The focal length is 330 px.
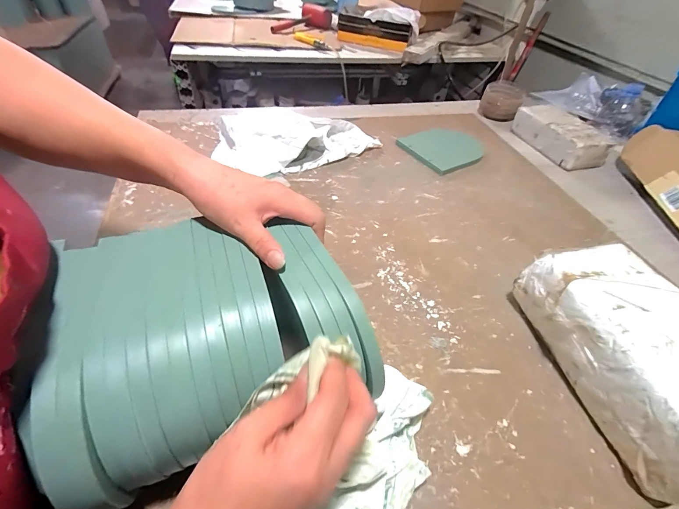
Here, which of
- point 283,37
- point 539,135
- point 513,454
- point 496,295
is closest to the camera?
point 513,454

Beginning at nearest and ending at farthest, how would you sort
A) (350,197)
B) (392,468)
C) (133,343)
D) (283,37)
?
(133,343) < (392,468) < (350,197) < (283,37)

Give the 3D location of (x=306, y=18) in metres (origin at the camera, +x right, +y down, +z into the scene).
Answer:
(-0.164, -1.168, 1.643)

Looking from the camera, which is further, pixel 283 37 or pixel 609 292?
pixel 283 37

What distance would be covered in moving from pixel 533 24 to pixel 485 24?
0.357m

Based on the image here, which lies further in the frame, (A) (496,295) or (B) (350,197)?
(B) (350,197)

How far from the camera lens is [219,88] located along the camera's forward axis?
181.9cm

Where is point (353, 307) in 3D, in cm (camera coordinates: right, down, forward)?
(1.1, 4.2, 26.3)

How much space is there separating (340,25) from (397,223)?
4.574 feet

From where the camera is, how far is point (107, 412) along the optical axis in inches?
8.10

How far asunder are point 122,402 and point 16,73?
0.899 feet

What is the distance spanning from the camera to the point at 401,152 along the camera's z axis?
2.446ft

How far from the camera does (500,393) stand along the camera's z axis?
14.65 inches

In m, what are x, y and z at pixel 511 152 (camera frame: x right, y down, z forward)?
(0.417, -0.248, 0.806)

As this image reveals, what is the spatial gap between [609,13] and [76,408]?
1.668 m

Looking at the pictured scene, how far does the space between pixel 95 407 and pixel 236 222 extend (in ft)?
0.517

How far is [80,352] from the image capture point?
213 mm

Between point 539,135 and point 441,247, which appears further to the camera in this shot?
point 539,135

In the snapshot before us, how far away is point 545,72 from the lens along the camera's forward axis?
4.329 ft

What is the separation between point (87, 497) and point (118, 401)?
5.5 centimetres

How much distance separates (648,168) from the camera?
0.685 metres

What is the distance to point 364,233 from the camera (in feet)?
1.791

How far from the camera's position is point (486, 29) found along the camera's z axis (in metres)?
1.686
